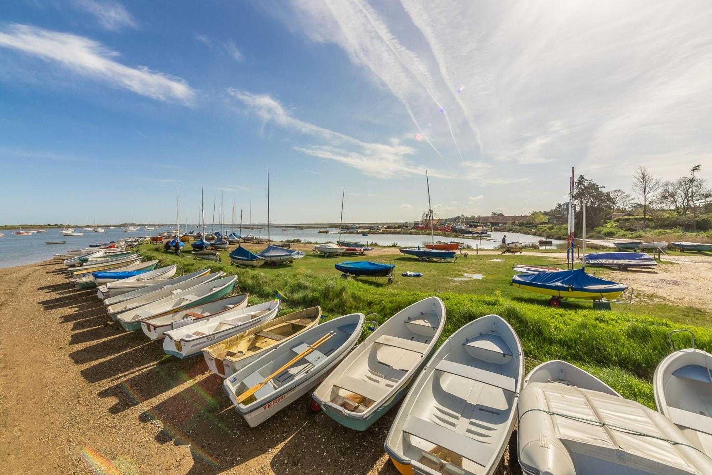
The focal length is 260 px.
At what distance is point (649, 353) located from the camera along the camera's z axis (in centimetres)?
633

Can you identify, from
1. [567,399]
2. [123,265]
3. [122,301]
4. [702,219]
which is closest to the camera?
[567,399]

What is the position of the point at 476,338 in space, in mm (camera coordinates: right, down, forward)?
(3010, 2509, 6523)

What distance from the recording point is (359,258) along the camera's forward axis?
92.9 feet

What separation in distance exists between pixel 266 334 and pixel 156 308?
5.81 meters

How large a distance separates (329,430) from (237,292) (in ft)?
34.5

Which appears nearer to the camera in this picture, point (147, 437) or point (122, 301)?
point (147, 437)

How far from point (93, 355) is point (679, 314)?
69.1 feet

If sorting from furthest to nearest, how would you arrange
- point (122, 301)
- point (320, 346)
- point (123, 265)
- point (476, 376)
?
point (123, 265) → point (122, 301) → point (320, 346) → point (476, 376)

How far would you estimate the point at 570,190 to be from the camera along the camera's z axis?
12.9 metres

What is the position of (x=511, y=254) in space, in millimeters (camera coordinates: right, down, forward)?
(17560, 1927, 29531)

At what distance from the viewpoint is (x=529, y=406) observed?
3865 mm

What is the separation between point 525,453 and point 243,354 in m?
6.08

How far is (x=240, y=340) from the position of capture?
7172 millimetres

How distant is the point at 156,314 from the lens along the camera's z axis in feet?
28.5

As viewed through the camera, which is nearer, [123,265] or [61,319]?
[61,319]

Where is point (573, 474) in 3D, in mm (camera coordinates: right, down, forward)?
(2405, 2624, 2898)

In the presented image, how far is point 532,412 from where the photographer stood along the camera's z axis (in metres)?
3.71

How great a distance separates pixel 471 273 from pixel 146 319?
62.2 ft

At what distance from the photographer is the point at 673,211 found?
50031 mm

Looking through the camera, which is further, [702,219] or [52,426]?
[702,219]

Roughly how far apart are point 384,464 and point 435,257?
2352 centimetres

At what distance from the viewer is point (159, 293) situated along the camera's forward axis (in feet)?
36.8
